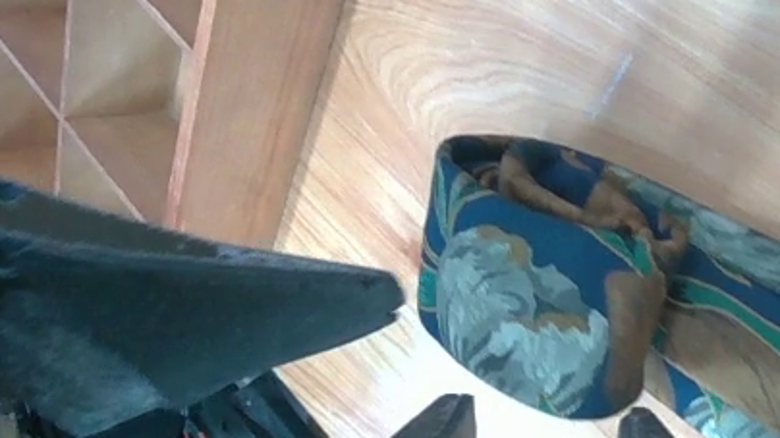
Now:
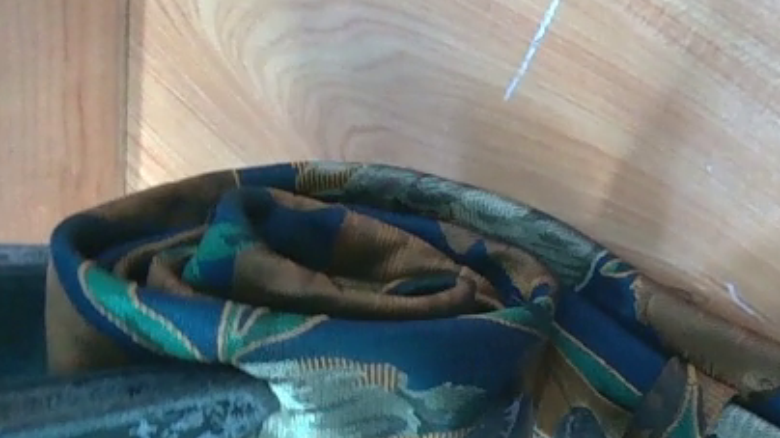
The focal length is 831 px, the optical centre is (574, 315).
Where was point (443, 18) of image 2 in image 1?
[556, 69]
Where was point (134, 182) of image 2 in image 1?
[293, 196]
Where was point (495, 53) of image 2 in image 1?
[588, 90]
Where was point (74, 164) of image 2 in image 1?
[260, 177]
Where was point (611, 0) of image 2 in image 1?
[663, 56]
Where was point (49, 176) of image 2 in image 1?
[243, 182]
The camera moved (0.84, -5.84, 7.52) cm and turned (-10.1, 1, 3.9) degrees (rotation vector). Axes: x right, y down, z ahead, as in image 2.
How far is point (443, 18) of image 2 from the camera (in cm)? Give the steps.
In image 1: (556, 69)
Lens distortion: small
With the camera's turn undone = (556, 69) rotated by (10.1, -1, -3.9) degrees = (516, -99)
Parallax in y = -99 − 18 = -117 px
Pixels from centre = -99 − 315 = -414 px
Depth = (focal length × move down − pixels from centre × move ahead) ÷ parallax = (831 × (-5.84) − (-414) × 7.52) ÷ (-117) = (-4853.04 − (-3113.28)) ÷ (-117) = -1739.76 ÷ (-117) = 14.9 cm
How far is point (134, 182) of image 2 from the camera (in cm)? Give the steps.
In image 1: (293, 196)
Lens distortion: small
With the camera's turn undone = (293, 196) rotated by (10.1, -1, -3.9) degrees = (252, 61)
Parallax in y = 61 − 182 = -121 px
Pixels from centre = 61 − 315 = -254 px
Depth = (focal length × move down − pixels from centre × move ahead) ÷ parallax = (831 × (-5.84) − (-254) × 7.52) ÷ (-121) = (-4853.04 − (-1910.08)) ÷ (-121) = -2942.96 ÷ (-121) = 24.3 cm
